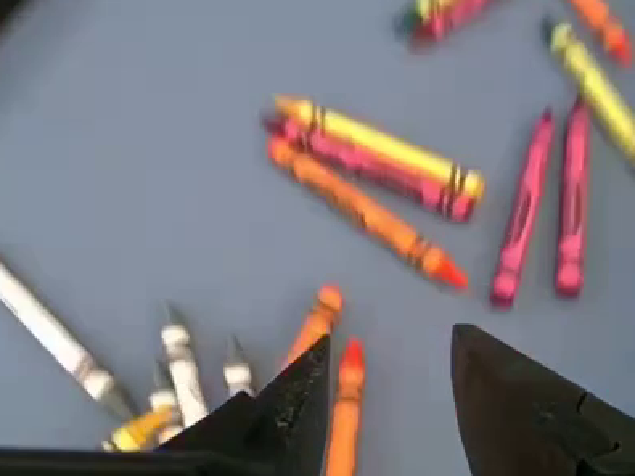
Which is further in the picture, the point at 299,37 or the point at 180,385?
the point at 299,37

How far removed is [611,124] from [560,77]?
0.03 metres

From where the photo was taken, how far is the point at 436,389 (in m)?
0.17

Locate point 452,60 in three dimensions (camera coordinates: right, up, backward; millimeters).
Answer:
(62, 81, -238)

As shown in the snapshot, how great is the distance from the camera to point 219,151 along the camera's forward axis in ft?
0.70

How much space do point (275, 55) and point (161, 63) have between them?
5.1 centimetres

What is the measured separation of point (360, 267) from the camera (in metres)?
0.19

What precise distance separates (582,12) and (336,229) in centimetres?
16.7

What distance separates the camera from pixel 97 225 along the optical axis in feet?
0.66

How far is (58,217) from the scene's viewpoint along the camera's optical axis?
0.661 ft

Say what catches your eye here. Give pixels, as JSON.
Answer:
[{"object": "orange crayon", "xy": [338, 431]}]

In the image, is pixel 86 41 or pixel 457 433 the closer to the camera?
pixel 457 433

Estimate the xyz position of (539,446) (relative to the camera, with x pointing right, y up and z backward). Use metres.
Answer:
(0.029, -0.027, -0.066)

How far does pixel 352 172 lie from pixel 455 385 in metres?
0.12

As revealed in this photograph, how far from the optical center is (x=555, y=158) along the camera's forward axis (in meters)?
0.22

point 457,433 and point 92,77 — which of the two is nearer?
point 457,433

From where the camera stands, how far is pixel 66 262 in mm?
194

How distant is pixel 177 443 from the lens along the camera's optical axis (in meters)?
0.06
